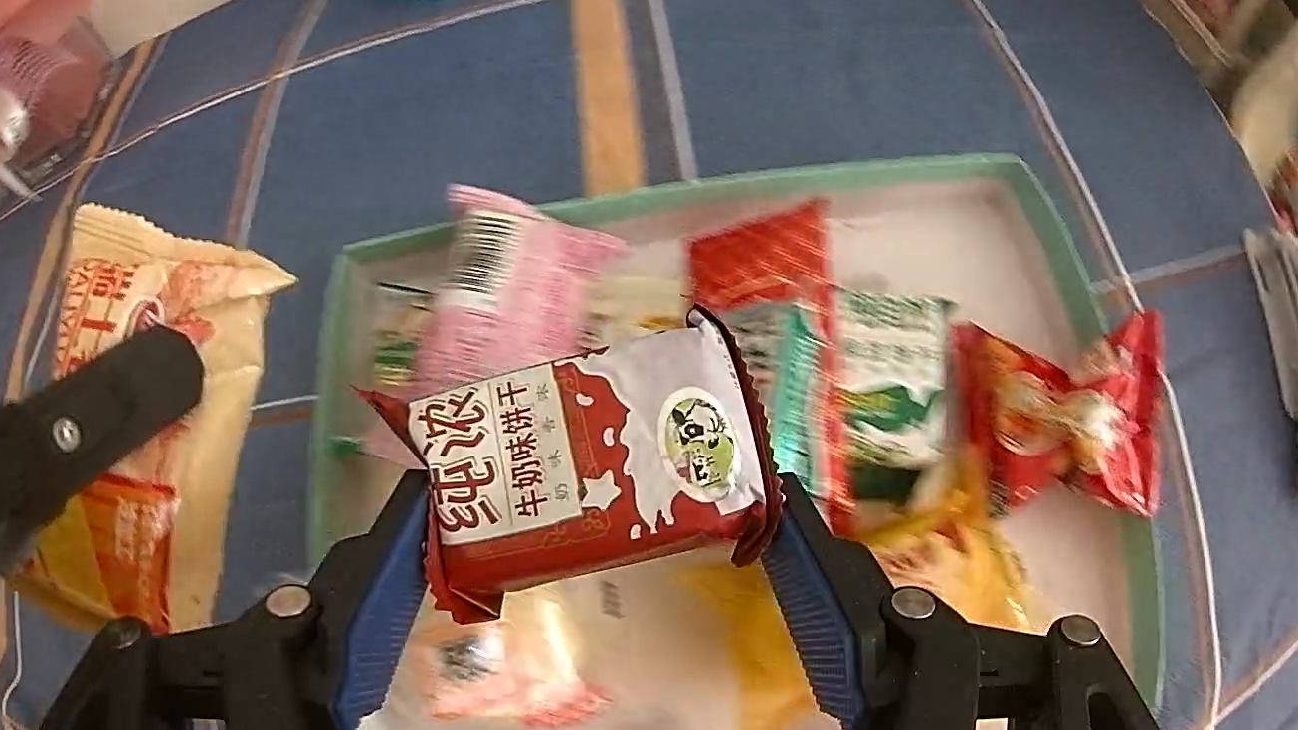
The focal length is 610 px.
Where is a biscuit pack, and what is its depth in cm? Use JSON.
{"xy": [588, 479], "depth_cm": 10.3}
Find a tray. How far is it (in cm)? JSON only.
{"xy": [997, 257], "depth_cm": 21.6}
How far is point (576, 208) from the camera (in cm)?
22.8
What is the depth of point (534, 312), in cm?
18.2
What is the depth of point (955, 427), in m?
0.18
